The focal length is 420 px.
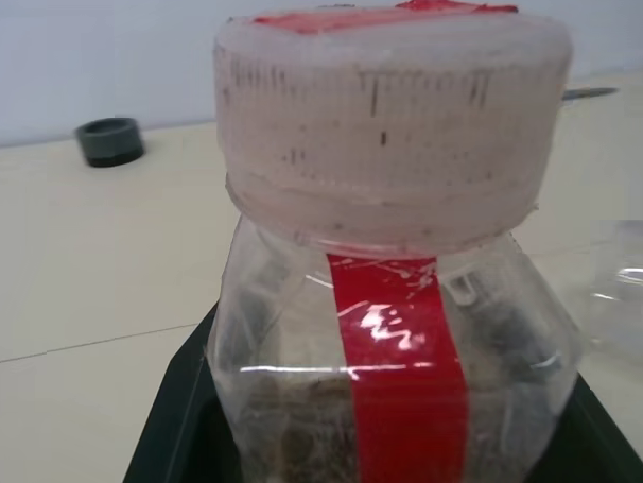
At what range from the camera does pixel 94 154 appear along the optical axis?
1.444 ft

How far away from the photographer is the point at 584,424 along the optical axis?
0.214 ft

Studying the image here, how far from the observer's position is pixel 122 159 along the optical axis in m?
0.445

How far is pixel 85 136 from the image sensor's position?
17.21 inches

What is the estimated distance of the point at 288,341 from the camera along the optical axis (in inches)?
2.97

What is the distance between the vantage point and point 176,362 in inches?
2.95

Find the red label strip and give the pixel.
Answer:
(409, 385)

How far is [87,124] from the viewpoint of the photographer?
0.459 m

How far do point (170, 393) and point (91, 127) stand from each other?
483 millimetres

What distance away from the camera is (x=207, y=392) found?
0.212 ft

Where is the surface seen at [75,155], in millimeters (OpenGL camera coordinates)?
(-285, 100, -479)

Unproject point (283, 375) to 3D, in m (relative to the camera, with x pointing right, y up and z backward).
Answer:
(-0.006, -0.021, -0.066)
